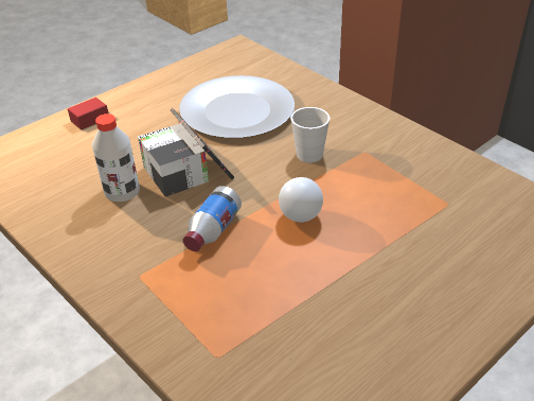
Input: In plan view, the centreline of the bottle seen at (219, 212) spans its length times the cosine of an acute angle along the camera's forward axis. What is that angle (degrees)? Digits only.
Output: 27
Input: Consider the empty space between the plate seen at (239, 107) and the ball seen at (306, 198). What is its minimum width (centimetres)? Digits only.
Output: 19.3
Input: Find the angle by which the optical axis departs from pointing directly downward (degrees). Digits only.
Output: 50
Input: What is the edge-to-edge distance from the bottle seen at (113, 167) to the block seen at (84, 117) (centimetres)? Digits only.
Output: 18.5
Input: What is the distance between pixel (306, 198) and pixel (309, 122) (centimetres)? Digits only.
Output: 22.5
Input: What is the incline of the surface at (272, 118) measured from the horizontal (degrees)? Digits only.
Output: 15
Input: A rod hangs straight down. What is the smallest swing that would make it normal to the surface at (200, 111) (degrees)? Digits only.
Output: 17
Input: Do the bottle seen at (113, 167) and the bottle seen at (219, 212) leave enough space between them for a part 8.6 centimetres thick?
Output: Yes
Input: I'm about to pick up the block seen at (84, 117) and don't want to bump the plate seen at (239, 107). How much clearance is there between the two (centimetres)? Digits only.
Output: 13.8
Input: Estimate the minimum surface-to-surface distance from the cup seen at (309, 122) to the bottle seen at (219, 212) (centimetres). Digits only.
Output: 17.3
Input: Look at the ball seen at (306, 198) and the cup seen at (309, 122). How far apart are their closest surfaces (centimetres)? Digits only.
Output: 10.6
